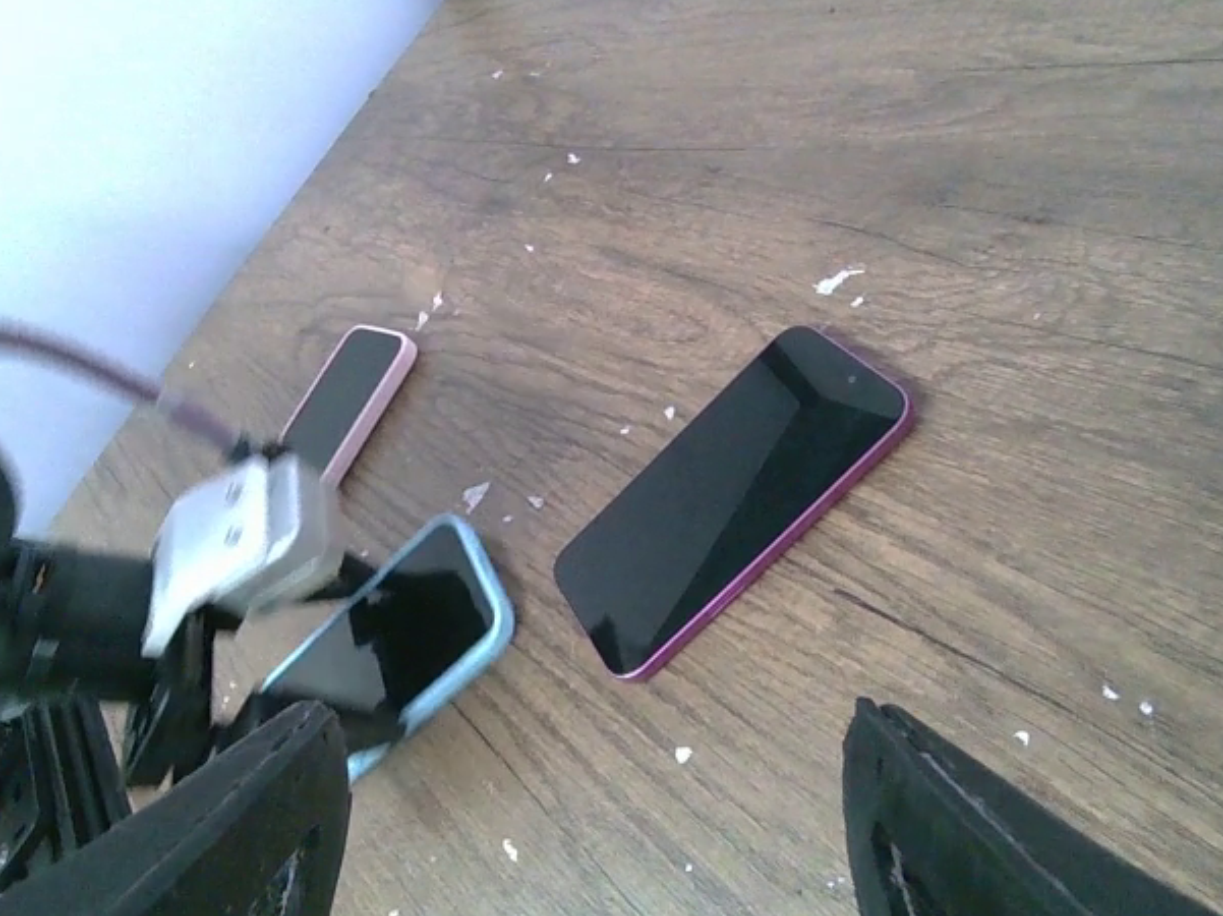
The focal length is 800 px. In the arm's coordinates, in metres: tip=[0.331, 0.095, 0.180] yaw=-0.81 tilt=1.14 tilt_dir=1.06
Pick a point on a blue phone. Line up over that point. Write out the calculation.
Blue phone: at (432, 619)
Going straight down, the gripper lands at: (930, 901)
Gap right in the image ≈ -0.187 m
Gap up in the image ≈ 0.121 m
Image right, in the arm's axes = (cos(yaw), sin(yaw)) = (cos(-0.81), sin(-0.81)) = (0.689, -0.724)
Image up, in the arm's axes = (-sin(yaw), cos(yaw)) = (0.724, 0.689)
Move = gap right × image right + gap up × image up = -0.187 × (0.689, -0.724) + 0.121 × (0.724, 0.689) = (-0.041, 0.219) m
Goal = tip + move = (0.331, 0.095) + (-0.041, 0.219) = (0.290, 0.314) m
Distance to move = √((-0.041)² + 0.219²) = 0.223 m
Lined up to begin with (within 0.02 m)? 0.223 ≥ 0.02, so no
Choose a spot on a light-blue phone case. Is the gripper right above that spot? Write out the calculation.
Light-blue phone case: at (487, 650)
Going straight down, the gripper lands at: (930, 901)
Gap right in the image ≈ -0.156 m
Gap up in the image ≈ 0.102 m
Image right, in the arm's axes = (cos(yaw), sin(yaw)) = (cos(-0.81), sin(-0.81)) = (0.689, -0.724)
Image up, in the arm's axes = (-sin(yaw), cos(yaw)) = (0.724, 0.689)
Move = gap right × image right + gap up × image up = -0.156 × (0.689, -0.724) + 0.102 × (0.724, 0.689) = (-0.034, 0.183) m
Goal = tip + move = (0.331, 0.095) + (-0.034, 0.183) = (0.297, 0.278) m
Distance to move = √((-0.034)² + 0.183²) = 0.186 m
Lined up (within 0.02 m)? 0.186 ≥ 0.02, so no
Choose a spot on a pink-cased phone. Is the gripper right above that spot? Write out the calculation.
Pink-cased phone: at (395, 373)
Going straight down, the gripper lands at: (930, 901)
Gap right in the image ≈ -0.244 m
Gap up in the image ≈ 0.295 m
Image right, in the arm's axes = (cos(yaw), sin(yaw)) = (cos(-0.81), sin(-0.81)) = (0.689, -0.724)
Image up, in the arm's axes = (-sin(yaw), cos(yaw)) = (0.724, 0.689)
Move = gap right × image right + gap up × image up = -0.244 × (0.689, -0.724) + 0.295 × (0.724, 0.689) = (0.045, 0.380) m
Goal = tip + move = (0.331, 0.095) + (0.045, 0.380) = (0.376, 0.475) m
Distance to move = √(0.045² + 0.380²) = 0.383 m
Lined up (within 0.02 m)? 0.383 ≥ 0.02, so no
